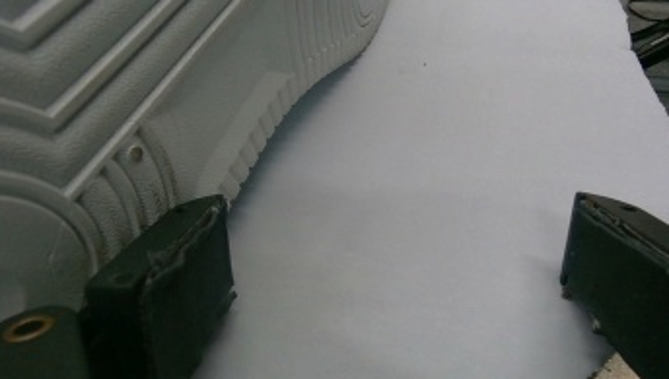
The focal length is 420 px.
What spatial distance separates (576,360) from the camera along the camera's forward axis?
8.7cm

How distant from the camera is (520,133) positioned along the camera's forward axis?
13.4cm

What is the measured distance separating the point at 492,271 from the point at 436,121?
59 millimetres

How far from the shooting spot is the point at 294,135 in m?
0.143

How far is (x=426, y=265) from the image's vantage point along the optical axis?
0.106 meters

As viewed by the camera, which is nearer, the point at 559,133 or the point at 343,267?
the point at 343,267

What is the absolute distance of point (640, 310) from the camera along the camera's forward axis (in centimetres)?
6.6

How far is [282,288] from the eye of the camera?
105 mm

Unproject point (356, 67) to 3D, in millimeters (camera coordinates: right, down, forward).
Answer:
(9, -49, 167)

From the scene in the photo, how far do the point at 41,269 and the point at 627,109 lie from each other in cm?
16.4

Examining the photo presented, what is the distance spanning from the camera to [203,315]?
0.075m

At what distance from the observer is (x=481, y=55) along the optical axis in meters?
0.166

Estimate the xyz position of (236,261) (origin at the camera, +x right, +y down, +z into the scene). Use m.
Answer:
(-0.025, 0.019, 0.111)

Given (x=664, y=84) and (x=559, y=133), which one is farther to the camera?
(x=664, y=84)

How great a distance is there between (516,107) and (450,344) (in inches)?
3.50

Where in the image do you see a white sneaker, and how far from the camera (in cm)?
[94, 84], 6.7 cm

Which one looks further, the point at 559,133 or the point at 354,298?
the point at 559,133

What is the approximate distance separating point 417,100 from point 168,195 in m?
0.098
